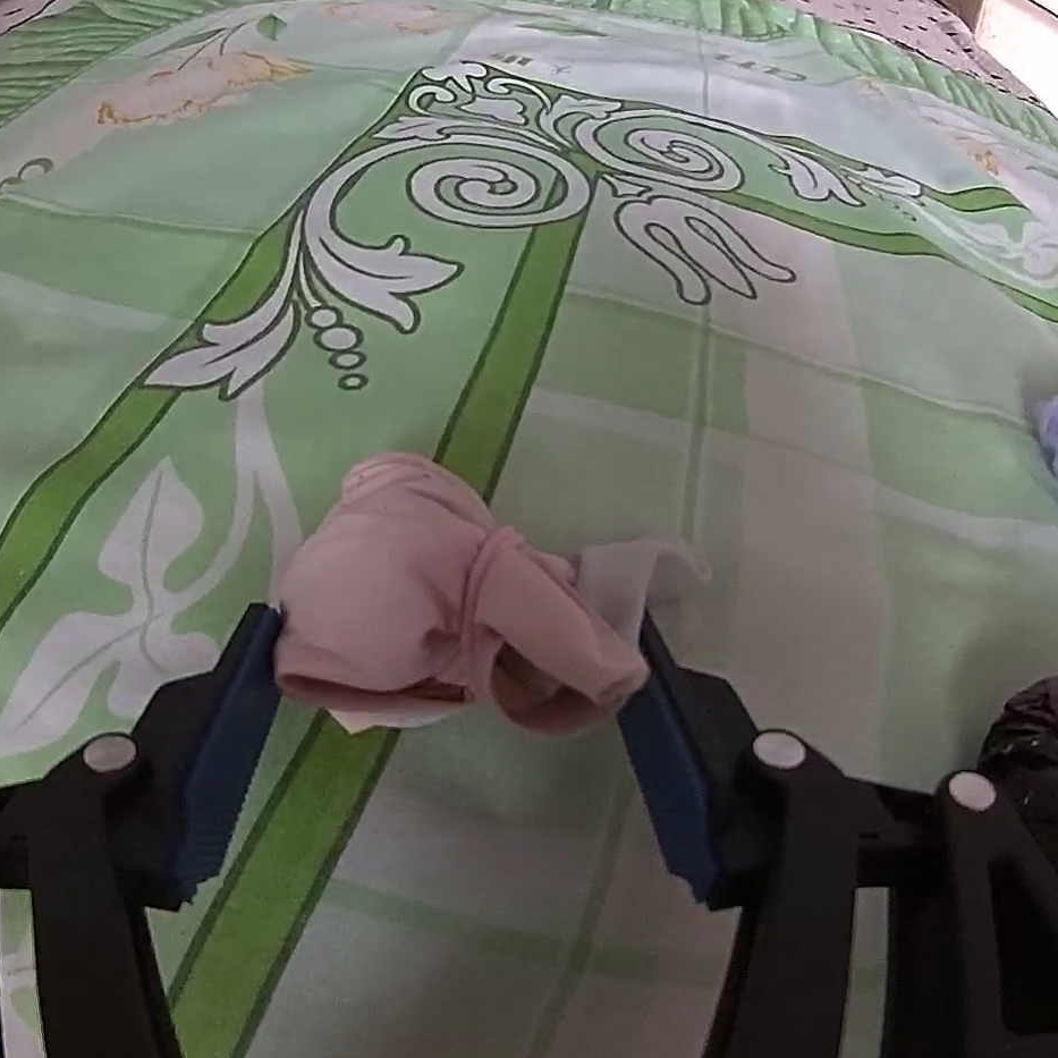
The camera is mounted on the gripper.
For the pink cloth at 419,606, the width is 3 centimetres.
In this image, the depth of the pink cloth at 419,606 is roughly 10 centimetres.
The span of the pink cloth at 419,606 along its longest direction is 5 centimetres.
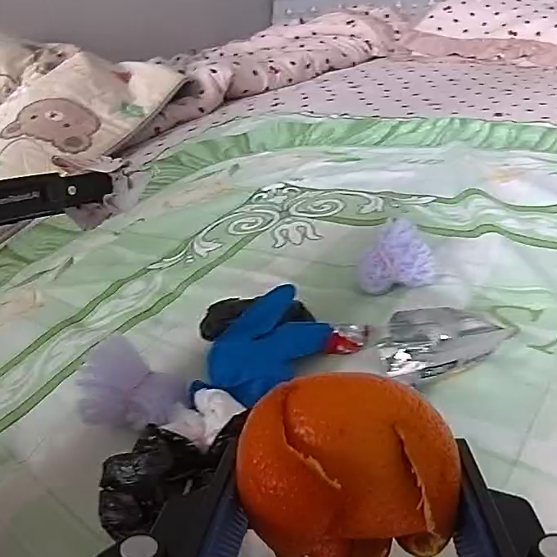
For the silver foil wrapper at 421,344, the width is 4 centimetres.
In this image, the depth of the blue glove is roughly 34 centimetres.
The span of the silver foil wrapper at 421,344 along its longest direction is 8 centimetres.
